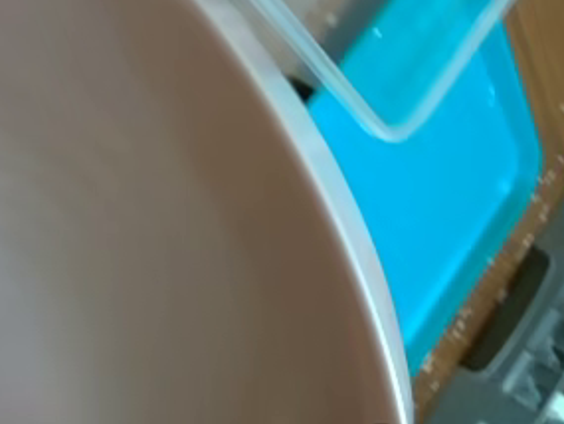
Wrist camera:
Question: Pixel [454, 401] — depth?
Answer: About 642 millimeters.

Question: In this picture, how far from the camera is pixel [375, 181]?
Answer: About 412 millimeters.

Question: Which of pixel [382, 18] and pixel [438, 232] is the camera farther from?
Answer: Pixel [438, 232].

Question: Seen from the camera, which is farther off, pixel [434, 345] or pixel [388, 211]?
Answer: Pixel [434, 345].

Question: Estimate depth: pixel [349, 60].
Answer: About 345 millimeters.

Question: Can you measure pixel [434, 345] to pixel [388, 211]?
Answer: About 170 millimeters.

